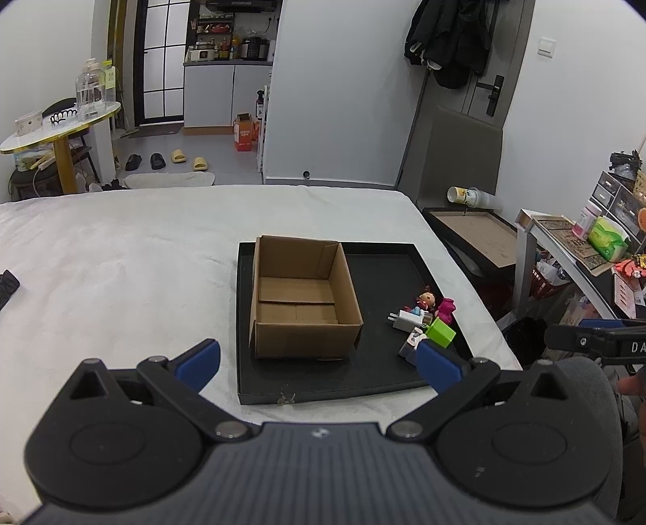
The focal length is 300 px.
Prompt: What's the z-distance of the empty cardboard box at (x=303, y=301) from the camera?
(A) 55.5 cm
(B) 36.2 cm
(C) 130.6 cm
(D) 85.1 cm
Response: A

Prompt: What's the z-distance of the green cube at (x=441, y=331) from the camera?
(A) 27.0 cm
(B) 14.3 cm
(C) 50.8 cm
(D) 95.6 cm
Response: C

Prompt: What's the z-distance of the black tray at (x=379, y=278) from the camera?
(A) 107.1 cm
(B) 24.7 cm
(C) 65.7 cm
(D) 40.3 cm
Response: C

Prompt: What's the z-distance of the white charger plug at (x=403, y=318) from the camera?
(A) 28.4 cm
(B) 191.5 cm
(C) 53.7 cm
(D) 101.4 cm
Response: C

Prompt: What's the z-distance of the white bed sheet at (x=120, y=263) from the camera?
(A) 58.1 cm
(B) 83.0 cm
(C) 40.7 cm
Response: A

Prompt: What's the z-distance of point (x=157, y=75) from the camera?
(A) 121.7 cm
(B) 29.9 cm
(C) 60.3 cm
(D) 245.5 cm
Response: D

